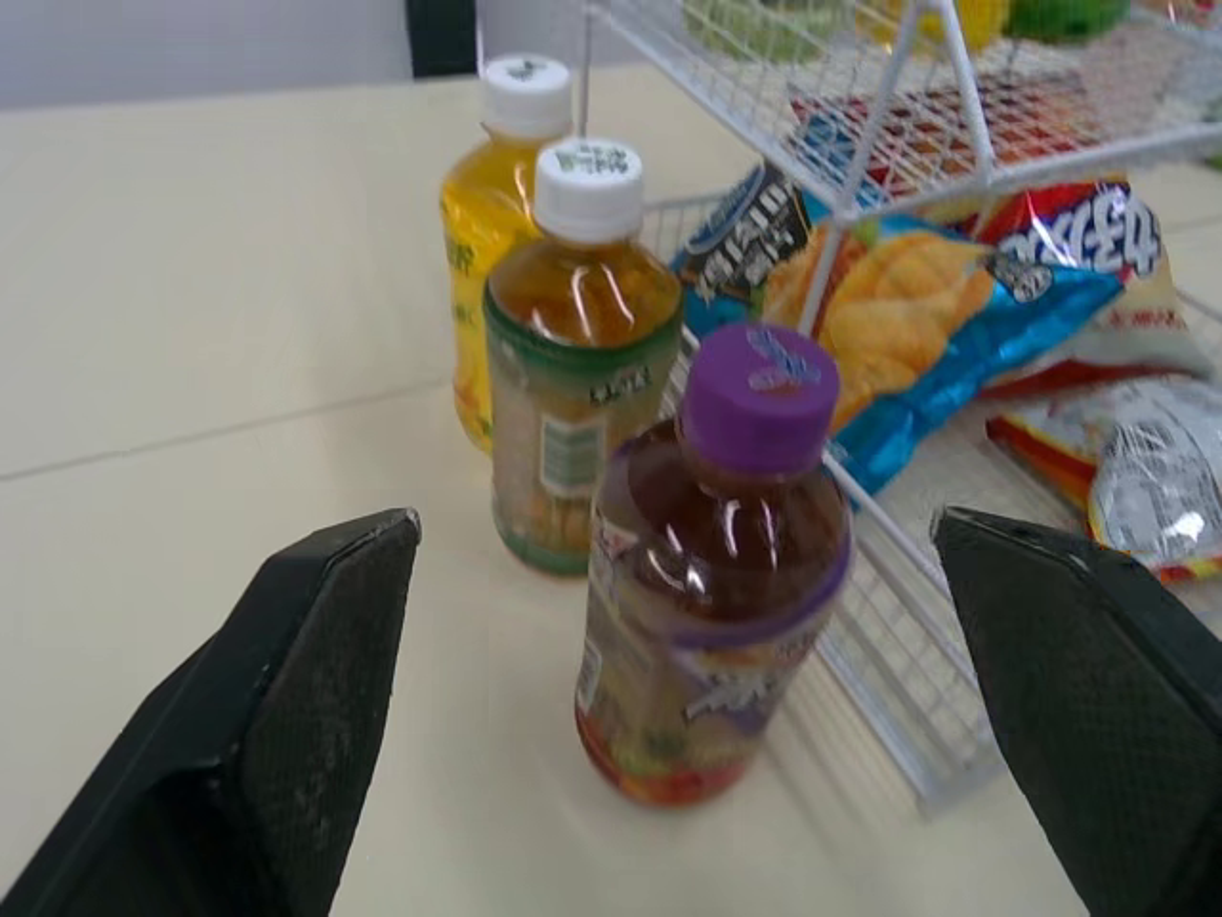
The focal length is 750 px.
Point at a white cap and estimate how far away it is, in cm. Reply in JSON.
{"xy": [587, 180], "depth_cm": 19.9}
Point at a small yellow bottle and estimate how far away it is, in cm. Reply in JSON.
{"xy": [527, 90], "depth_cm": 23.9}
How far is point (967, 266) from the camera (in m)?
0.269
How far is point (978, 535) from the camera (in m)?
0.092
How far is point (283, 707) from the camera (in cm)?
6.3
